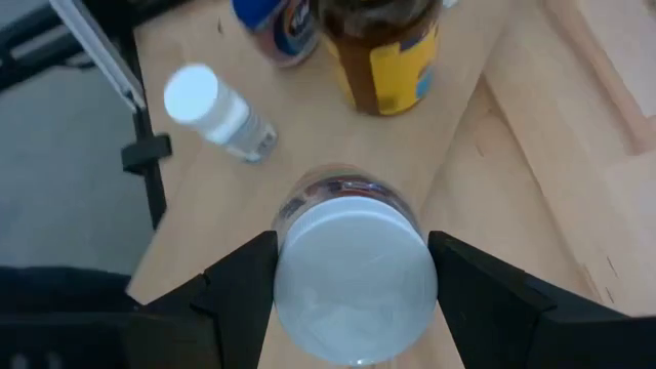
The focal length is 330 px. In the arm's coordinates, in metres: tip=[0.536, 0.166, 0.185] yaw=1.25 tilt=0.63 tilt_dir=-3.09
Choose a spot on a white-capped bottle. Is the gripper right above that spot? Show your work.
White-capped bottle: pixel (354, 260)
Going straight down, the gripper lands at: (357, 242)
Offset right in the image ≈ 0.001 m
Offset up in the image ≈ -0.006 m
Image right, in the arm's axes = (cos(yaw), sin(yaw)) = (cos(1.25), sin(1.25)) = (0.315, 0.949)
Image up, in the arm's axes = (-sin(yaw), cos(yaw)) = (-0.949, 0.315)
Move = offset right · image right + offset up · image up = 0.001 · (0.315, 0.949) + (-0.006) · (-0.949, 0.315) = (0.006, -0.001) m
Goal = tip + move = (0.536, 0.166) + (0.006, -0.001) = (0.542, 0.165) m
Length of the move = √(0.006² + (-0.001)²) = 0.006 m
Lined up (within 0.02 m)? 0.006 < 0.02, so yes
